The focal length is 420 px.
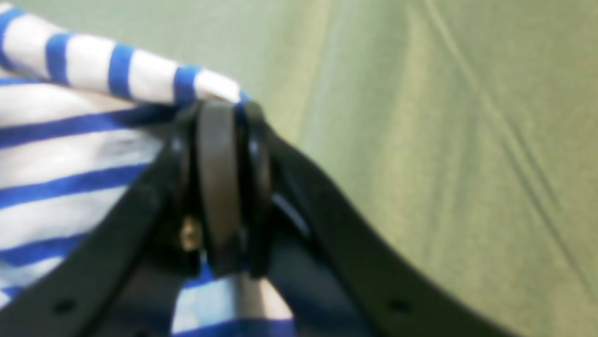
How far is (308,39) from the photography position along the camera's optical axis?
151mm

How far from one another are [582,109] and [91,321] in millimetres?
161

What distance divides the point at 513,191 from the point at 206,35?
0.379ft

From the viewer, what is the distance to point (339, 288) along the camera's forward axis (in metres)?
0.066

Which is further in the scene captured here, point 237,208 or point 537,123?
point 537,123

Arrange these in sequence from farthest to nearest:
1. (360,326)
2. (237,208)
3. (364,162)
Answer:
(364,162) > (237,208) > (360,326)

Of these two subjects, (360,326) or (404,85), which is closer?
(360,326)

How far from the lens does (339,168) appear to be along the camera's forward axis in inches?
5.50

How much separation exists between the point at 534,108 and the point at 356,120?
0.059m

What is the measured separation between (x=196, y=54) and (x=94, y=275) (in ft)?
0.340

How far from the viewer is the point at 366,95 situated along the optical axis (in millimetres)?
147

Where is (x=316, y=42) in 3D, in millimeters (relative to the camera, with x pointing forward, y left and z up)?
(151, -6, 45)

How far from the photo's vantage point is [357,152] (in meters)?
0.142

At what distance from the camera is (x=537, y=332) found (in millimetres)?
131

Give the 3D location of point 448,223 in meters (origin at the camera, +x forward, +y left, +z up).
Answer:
(0.138, -0.046, -0.017)

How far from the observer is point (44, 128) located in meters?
0.121

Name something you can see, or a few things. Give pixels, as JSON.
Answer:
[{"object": "t-shirt", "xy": [0, 140]}]

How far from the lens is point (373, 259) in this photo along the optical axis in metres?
0.070
